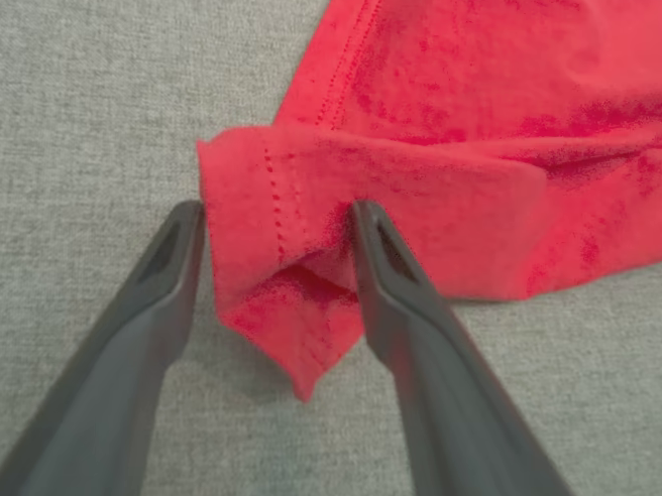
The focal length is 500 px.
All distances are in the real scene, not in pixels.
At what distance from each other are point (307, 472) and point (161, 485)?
3.4cm

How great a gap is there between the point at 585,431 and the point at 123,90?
0.535 ft

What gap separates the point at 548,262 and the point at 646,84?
6.6 centimetres

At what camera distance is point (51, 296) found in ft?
0.349

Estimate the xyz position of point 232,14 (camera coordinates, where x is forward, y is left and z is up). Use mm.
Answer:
(150, 31, 76)

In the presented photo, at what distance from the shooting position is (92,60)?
0.412 feet

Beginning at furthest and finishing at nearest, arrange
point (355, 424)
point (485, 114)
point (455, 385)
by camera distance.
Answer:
point (485, 114), point (355, 424), point (455, 385)

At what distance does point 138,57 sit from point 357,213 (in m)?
0.083

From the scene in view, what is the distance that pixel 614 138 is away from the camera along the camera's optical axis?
167 millimetres

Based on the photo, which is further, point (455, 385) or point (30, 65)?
point (30, 65)

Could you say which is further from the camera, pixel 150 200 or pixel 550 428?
pixel 550 428

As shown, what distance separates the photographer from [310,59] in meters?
0.153

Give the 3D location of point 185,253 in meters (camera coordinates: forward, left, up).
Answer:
(0.086, 0.026, -0.001)

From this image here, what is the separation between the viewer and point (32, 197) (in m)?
0.110

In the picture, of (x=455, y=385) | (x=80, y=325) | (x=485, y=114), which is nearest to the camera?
(x=455, y=385)

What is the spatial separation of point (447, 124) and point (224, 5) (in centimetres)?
8.1

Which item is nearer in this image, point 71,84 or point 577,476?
point 71,84

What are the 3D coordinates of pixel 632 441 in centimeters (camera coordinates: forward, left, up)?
(16.3, -8.7, -5.6)

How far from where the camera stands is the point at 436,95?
0.152m

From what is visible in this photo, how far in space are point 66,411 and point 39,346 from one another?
5.2 cm

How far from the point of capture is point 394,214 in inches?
4.68

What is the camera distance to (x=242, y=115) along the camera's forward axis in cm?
13.9

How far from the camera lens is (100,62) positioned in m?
0.126
